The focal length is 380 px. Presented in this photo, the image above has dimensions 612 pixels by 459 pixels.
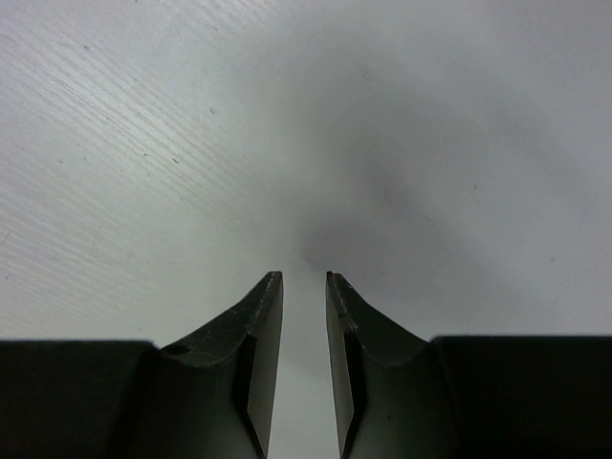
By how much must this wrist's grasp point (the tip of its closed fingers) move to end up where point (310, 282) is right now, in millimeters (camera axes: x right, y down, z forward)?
(4, 5, 31)

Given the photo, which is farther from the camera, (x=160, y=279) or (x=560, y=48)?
(x=160, y=279)

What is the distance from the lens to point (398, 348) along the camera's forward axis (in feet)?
0.24

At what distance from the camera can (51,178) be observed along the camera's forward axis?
0.500 feet

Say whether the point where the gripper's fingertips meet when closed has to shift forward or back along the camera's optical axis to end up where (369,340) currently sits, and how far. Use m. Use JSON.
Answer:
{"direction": "back", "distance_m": 0.069}

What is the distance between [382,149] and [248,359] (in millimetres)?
108

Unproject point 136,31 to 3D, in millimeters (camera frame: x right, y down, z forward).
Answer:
(-58, -69, 131)

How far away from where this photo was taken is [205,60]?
0.14 metres

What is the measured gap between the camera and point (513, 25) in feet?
0.45

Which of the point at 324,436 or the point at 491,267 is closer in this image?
the point at 491,267

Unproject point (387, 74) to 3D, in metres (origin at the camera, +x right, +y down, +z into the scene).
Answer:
(0.032, -0.058, 0.141)

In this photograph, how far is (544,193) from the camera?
166 millimetres

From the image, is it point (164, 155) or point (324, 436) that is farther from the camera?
point (324, 436)

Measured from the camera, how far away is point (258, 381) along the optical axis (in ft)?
0.28

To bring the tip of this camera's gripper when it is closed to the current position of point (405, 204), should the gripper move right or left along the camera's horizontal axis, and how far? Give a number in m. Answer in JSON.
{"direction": "right", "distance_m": 0.045}

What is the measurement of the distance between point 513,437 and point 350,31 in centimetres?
13.7

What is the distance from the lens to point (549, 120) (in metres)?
0.15

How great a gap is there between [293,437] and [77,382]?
228mm

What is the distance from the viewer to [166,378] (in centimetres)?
4.0

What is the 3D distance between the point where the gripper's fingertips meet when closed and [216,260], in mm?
46

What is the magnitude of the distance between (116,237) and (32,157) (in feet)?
0.15

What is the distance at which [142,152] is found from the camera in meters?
0.15

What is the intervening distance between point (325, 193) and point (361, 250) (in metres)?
0.03

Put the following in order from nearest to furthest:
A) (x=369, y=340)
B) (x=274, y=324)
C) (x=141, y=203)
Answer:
(x=369, y=340) → (x=274, y=324) → (x=141, y=203)

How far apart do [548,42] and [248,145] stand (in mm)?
120

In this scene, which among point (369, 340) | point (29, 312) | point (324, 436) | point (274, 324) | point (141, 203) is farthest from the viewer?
point (324, 436)

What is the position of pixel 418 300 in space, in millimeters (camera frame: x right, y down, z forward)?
(58, 36, 188)
